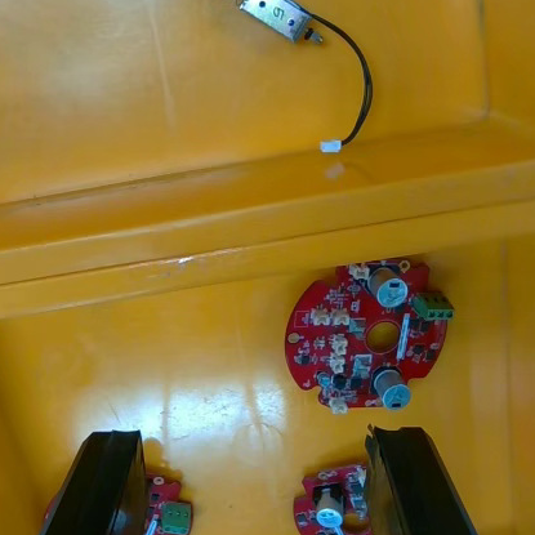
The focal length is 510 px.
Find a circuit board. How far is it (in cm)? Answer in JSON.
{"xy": [330, 338], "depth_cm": 26.9}
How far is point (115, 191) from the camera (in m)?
0.251
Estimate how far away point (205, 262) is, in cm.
20.3
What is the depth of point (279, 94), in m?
0.247
